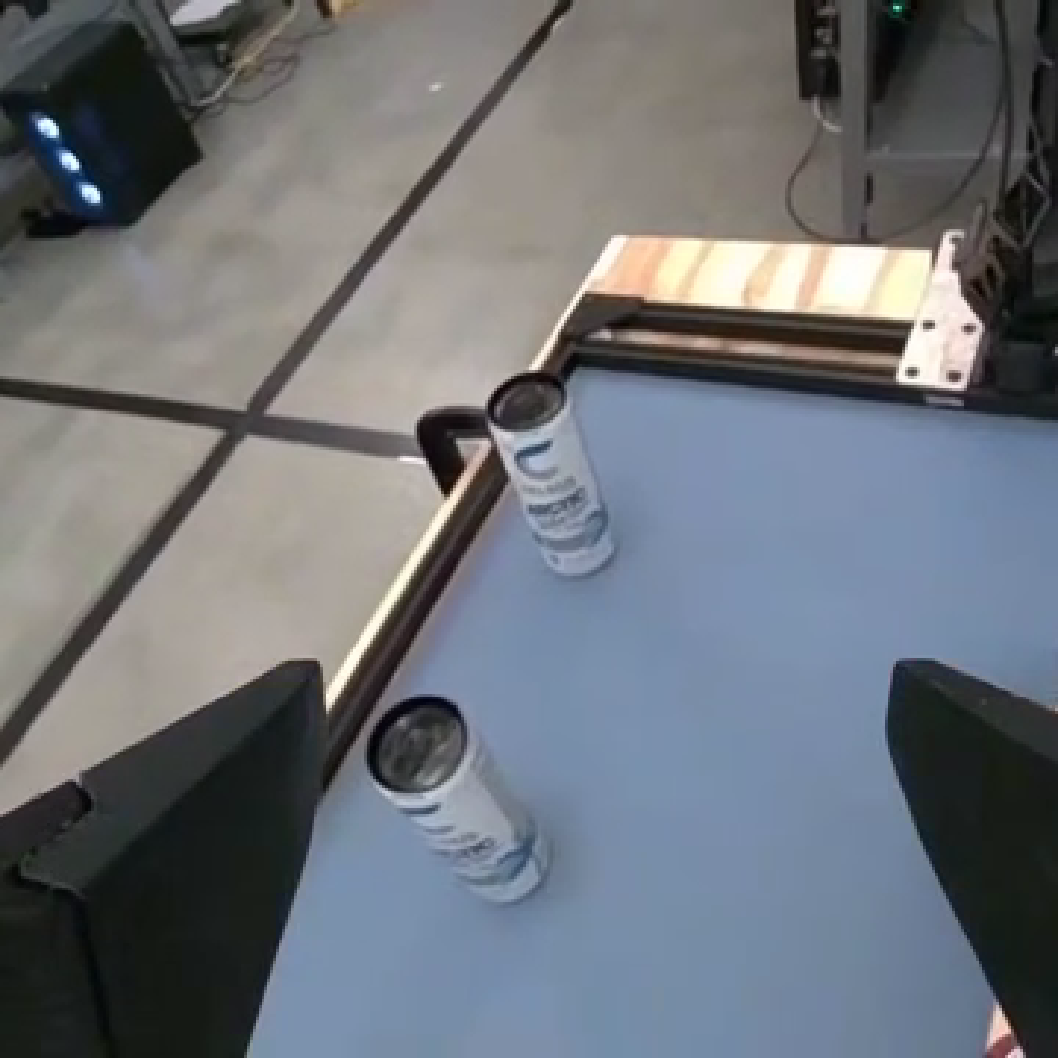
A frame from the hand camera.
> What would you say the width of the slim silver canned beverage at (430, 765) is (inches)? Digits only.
1.9
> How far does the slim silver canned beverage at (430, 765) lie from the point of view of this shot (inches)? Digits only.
18.5
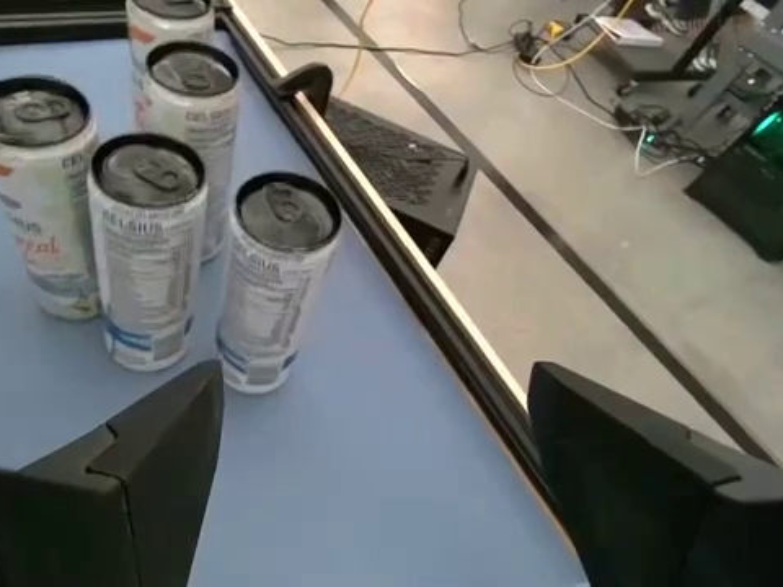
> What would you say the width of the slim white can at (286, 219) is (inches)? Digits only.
1.9
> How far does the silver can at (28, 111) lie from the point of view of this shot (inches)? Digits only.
10.2
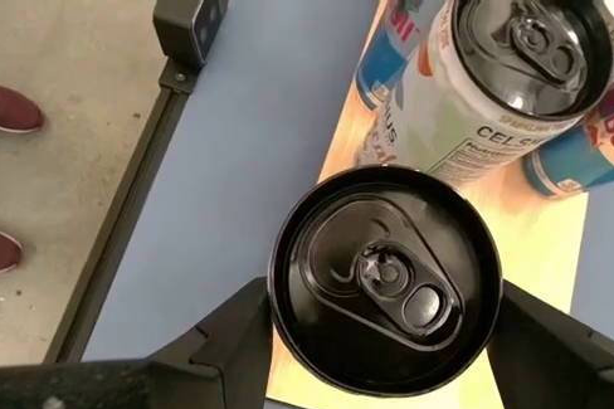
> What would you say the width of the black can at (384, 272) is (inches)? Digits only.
2.1
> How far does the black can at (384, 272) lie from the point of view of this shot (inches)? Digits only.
3.7
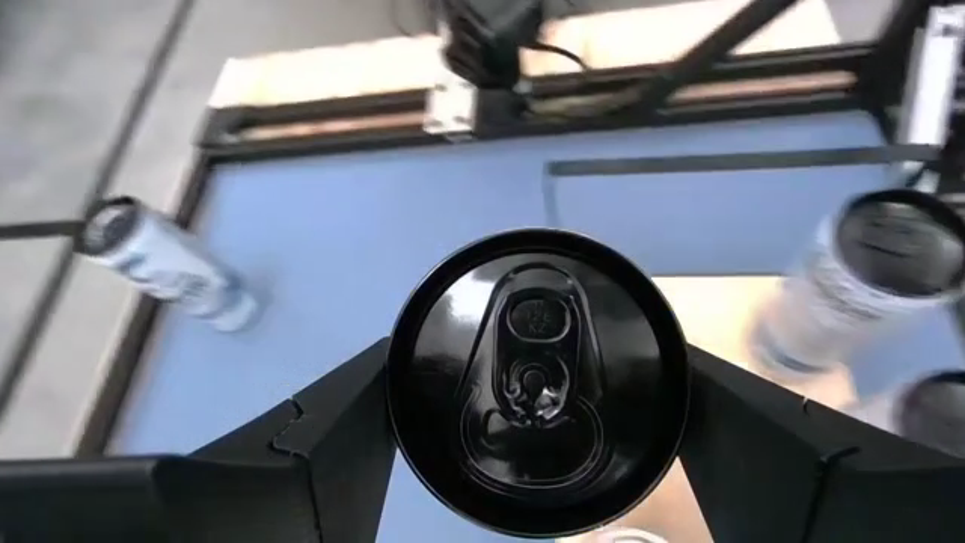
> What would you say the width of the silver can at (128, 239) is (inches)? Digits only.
2.3
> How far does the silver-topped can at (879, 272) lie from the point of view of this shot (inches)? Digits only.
8.3
